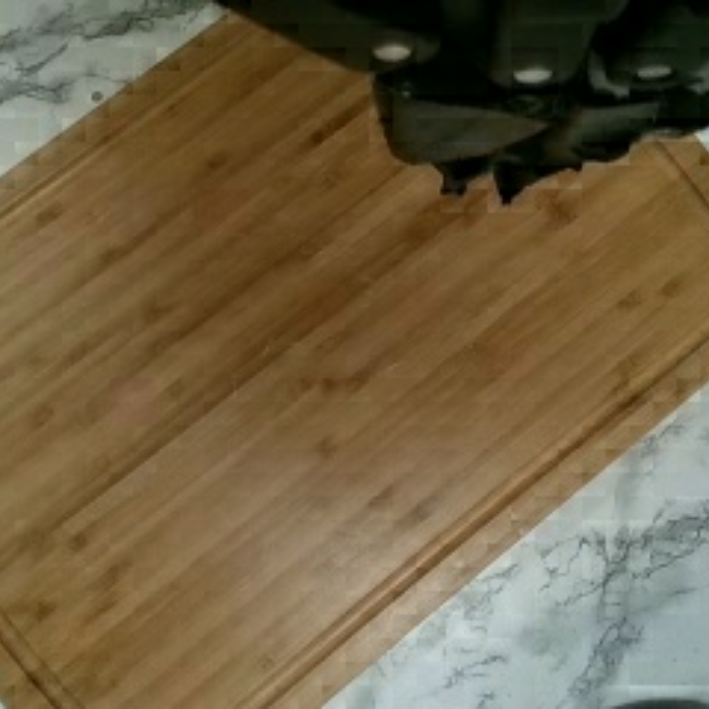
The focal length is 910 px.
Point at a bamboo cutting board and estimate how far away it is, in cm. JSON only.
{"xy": [276, 385], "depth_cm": 43.3}
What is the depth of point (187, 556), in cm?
41.9
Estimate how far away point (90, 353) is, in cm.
44.0
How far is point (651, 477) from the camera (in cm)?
43.4
